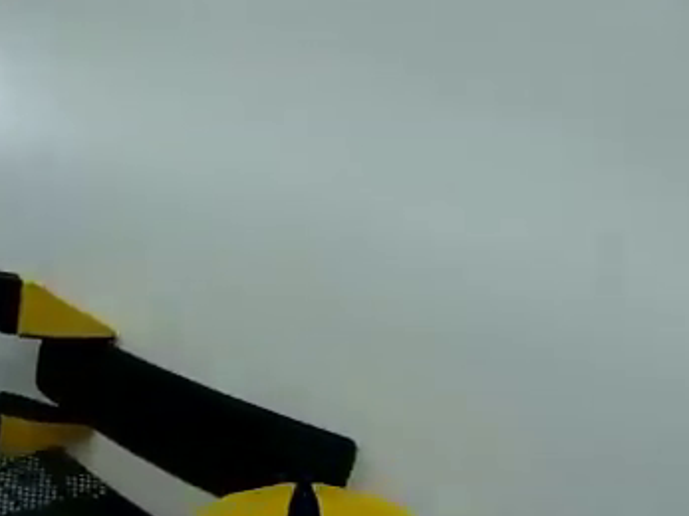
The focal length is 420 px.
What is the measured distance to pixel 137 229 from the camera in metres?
0.178

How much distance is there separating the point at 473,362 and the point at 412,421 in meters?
0.029

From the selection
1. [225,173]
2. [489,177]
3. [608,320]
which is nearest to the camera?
[608,320]

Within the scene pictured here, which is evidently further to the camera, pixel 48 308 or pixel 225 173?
pixel 225 173

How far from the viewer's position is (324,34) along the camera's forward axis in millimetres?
188

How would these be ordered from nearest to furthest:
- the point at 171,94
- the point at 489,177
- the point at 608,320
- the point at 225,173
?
the point at 608,320 → the point at 489,177 → the point at 225,173 → the point at 171,94

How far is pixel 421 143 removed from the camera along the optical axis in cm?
16.2

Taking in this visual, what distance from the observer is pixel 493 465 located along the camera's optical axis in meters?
0.125

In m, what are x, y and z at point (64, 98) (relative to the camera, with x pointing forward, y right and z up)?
(0.223, -0.184, 0.114)

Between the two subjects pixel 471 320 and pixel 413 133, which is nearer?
pixel 471 320

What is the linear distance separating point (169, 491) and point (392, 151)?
165 millimetres

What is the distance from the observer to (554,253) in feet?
0.463

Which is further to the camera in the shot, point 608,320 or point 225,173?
point 225,173

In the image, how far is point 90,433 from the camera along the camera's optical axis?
15.4cm

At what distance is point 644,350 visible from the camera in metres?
0.124

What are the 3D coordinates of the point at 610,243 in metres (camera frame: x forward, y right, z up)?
(0.138, 0.102, 0.008)

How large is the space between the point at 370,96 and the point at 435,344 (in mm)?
106

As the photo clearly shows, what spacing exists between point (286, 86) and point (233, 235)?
0.075 metres

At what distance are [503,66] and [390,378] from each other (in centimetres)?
14.2

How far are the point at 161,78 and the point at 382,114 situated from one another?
0.417 ft

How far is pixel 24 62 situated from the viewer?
10.21 inches

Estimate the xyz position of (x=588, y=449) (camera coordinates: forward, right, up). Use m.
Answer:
(0.119, 0.089, -0.065)

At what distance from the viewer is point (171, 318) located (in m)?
0.162
